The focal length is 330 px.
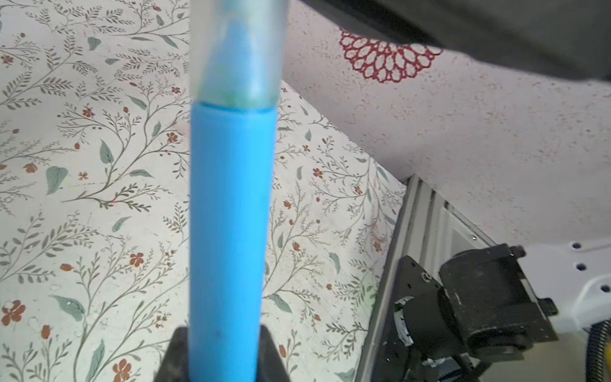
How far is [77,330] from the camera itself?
9.50 inches

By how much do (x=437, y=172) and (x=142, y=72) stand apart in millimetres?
549

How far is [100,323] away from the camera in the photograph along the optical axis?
0.254 m

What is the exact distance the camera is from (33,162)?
0.901 ft

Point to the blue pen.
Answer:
(228, 232)

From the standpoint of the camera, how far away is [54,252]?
25.4 cm

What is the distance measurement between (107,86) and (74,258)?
0.740 feet

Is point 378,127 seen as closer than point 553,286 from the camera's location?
No

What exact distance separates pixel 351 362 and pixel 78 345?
27.7cm

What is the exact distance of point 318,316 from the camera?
15.65 inches

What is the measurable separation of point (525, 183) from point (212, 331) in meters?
0.685

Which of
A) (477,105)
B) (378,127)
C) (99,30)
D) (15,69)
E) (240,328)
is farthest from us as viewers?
(378,127)

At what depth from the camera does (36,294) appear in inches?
9.14

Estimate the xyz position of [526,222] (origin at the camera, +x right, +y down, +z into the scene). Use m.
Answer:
(0.361, 0.044, 0.677)

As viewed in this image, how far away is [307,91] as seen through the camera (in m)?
0.682

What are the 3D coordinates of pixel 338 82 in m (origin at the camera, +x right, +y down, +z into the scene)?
(0.059, -0.200, 0.653)

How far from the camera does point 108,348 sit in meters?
0.250

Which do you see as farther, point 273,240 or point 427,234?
point 427,234

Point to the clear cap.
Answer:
[242,20]
